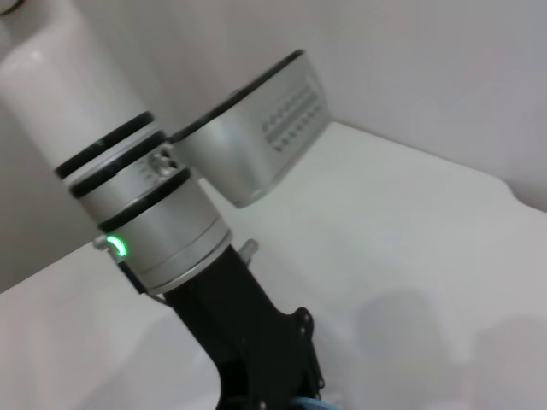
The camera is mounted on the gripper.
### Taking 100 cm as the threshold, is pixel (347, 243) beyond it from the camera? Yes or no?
No

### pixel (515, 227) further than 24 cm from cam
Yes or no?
Yes

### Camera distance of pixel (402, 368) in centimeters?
39.3 cm

